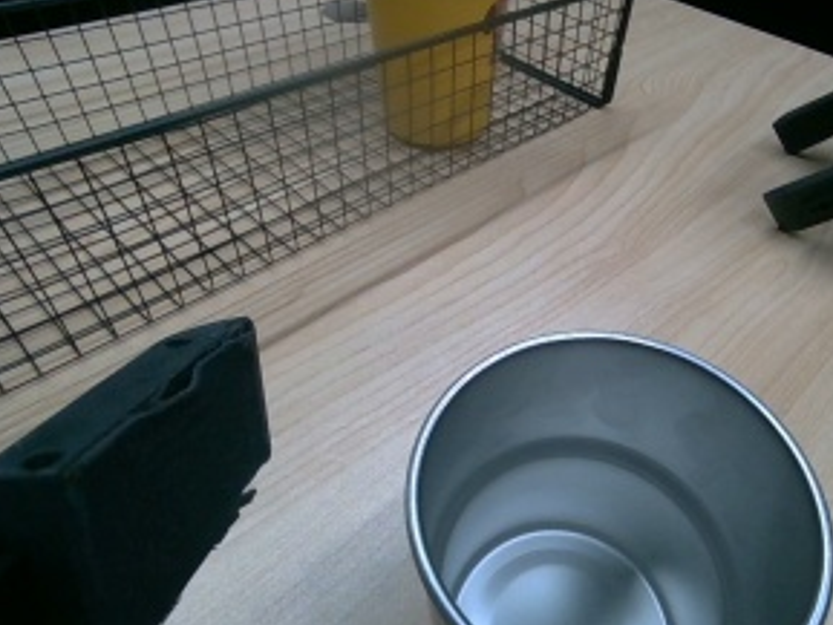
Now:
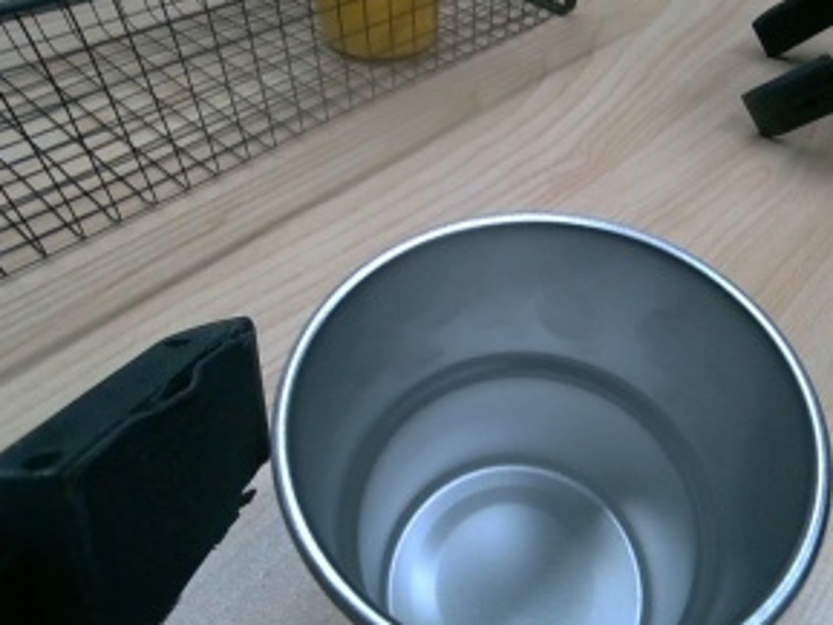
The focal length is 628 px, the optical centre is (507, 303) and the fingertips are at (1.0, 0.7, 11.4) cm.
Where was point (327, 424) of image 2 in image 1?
[429, 491]
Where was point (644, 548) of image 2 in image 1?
[673, 613]
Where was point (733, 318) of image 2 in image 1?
[756, 425]
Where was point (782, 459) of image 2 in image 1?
[794, 545]
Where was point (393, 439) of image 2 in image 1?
[469, 504]
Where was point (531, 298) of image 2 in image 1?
[588, 395]
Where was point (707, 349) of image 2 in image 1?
[734, 447]
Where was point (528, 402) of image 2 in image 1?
[579, 479]
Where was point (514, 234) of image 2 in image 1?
[578, 347]
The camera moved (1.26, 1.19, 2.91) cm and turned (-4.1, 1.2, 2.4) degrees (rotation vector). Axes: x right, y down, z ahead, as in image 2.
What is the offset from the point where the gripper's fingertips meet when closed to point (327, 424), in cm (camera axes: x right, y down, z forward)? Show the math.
Same point in image 1: (429, 491)
Lens distortion: small
Corrected for the turn = (429, 491) rotated by (4.1, -1.2, -2.4) degrees = (424, 447)
Shift in x = 424 - 327 = 97 px
Pixels from centre = 424 - 507 = -83 px
Depth = (focal length × move right - pixels from centre × move ahead) / shift = (628 × 1.26 - (-83) × 2.91) / 97 = (791.28 - (-241.53)) / 97 = 1032.81 / 97 = 10.6 cm
Right of the camera = (x - centre x) × depth / focal length = (327 - 507) × 10.6 / 628 = -3.0 cm
Down from the camera = (y - centre y) × depth / focal length = (424 - 303) × 10.6 / 628 = 2.0 cm
From the fingertips = (right, down, depth) - fingertips = (-3.0, 2.0, 10.6) - (1.0, 0.7, 11.4) = (-4.0, 1.3, -0.8) cm
Between the fingers? maybe
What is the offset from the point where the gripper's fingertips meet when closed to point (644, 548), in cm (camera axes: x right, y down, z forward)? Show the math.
Same point in image 1: (673, 613)
Lens distortion: small, but the point shifts too little to triangulate reliably
Depth ≈ 15.4 cm
Right of the camera = (x - centre x) × depth / focal length = (644 - 507) × 15.4 / 628 = 3.4 cm
Down from the camera = (y - centre y) × depth / focal length = (548 - 303) × 15.4 / 628 = 6.0 cm
From the fingertips = (right, down, depth) - fingertips = (3.4, 6.0, 15.4) - (1.0, 0.7, 11.4) = (2.4, 5.3, 4.0) cm
Between the fingers? no
